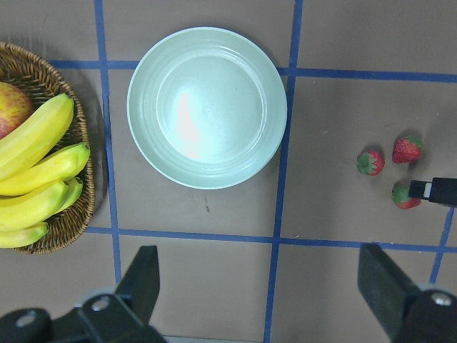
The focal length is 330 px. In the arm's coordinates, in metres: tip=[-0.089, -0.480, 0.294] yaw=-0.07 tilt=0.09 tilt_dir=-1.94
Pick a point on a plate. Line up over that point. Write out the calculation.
Plate: at (207, 105)
Spot straight below the gripper: (253, 137)
Offset right in the image ≈ -0.057 m
Offset up in the image ≈ 0.041 m
Image right, in the arm's axes = (cos(yaw), sin(yaw)) = (cos(-0.07), sin(-0.07)) = (0.998, -0.070)
Image up, in the arm's axes = (-sin(yaw), cos(yaw)) = (0.070, 0.998)
Move = offset right * image right + offset up * image up = -0.057 * (0.998, -0.070) + 0.041 * (0.070, 0.998) = (-0.054, 0.045) m
Target = tip + move = (-0.089, -0.480) + (-0.054, 0.045) = (-0.143, -0.435) m
Length of the move = sqrt((-0.054)^2 + 0.045^2) = 0.070 m
Already lined up (within 0.02 m)? 0.070 >= 0.02, so no
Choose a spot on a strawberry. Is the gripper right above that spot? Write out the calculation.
Strawberry: at (408, 148)
Spot straight below the gripper: (253, 137)
Offset right in the image ≈ 0.190 m
Offset up in the image ≈ -0.013 m
Image right, in the arm's axes = (cos(yaw), sin(yaw)) = (cos(-0.07), sin(-0.07)) = (0.998, -0.070)
Image up, in the arm's axes = (-sin(yaw), cos(yaw)) = (0.070, 0.998)
Move = offset right * image right + offset up * image up = 0.190 * (0.998, -0.070) + (-0.013) * (0.070, 0.998) = (0.189, -0.026) m
Target = tip + move = (-0.089, -0.480) + (0.189, -0.026) = (0.100, -0.506) m
Length of the move = sqrt(0.189^2 + (-0.026)^2) = 0.191 m
Lined up (within 0.02 m)? 0.191 >= 0.02, so no
